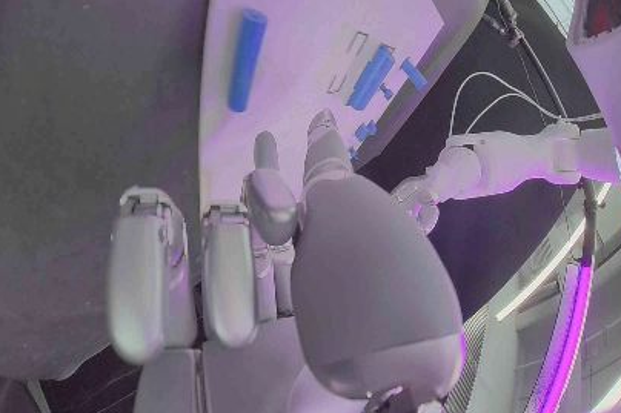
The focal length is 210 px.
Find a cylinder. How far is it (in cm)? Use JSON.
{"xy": [248, 59], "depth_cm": 9.6}
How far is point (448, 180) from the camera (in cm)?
35.9
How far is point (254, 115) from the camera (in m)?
0.154
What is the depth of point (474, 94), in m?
0.568
